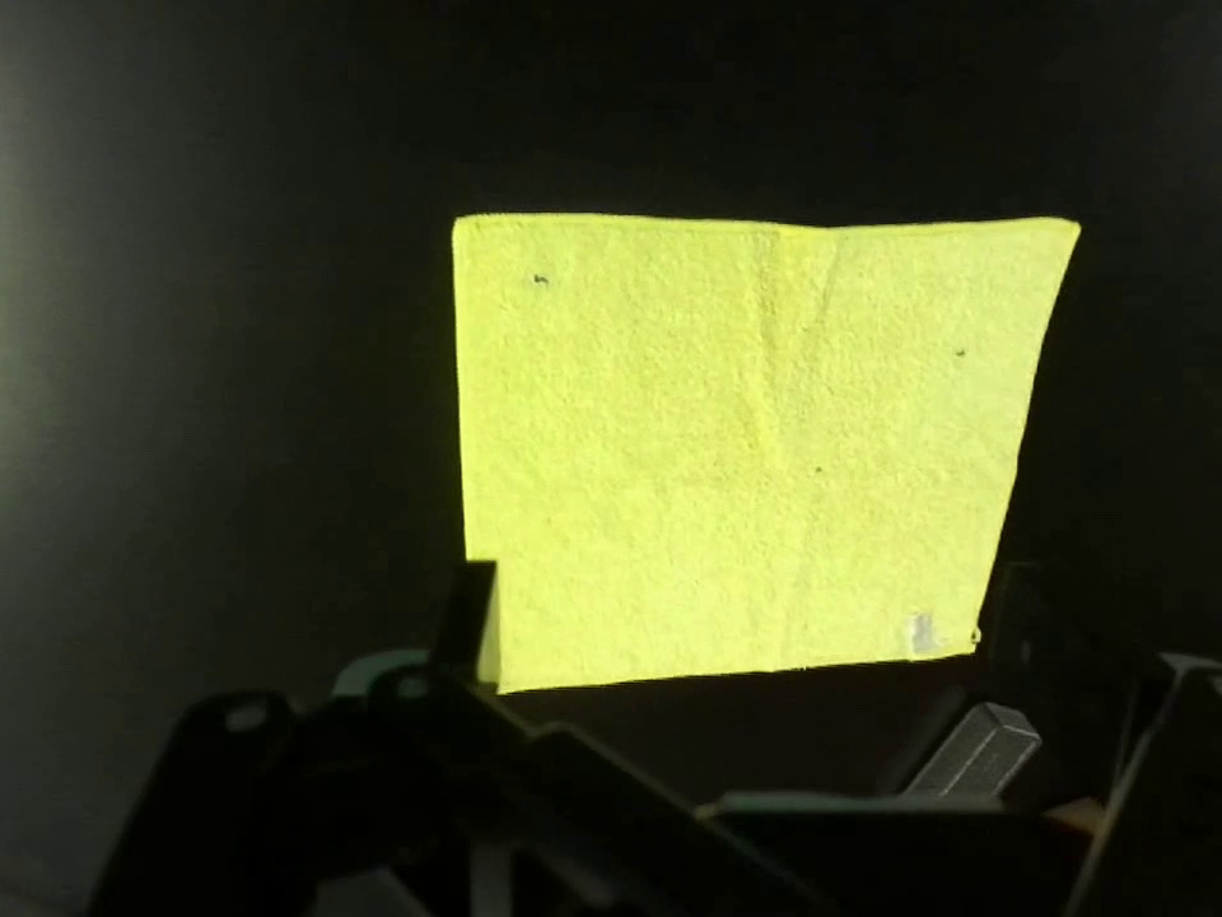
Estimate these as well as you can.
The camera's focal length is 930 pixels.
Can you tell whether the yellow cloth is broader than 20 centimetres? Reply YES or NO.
YES
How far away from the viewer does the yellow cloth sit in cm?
55.8 centimetres from the camera.
